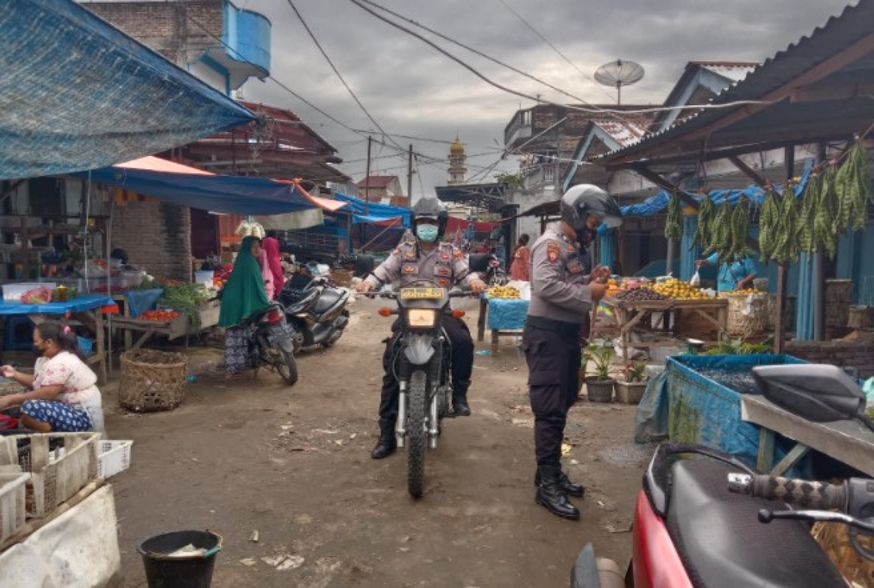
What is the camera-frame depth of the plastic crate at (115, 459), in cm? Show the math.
Edges: (107, 439), (107, 479)
Actual span parallel to the image plane ≈ 27.3 cm
Apparent span = 479 − 439 = 40 px
Focal length ≈ 660 px
Depth = focal length × actual span / apparent span = 660 × 27.3 / 40 = 450.4 cm
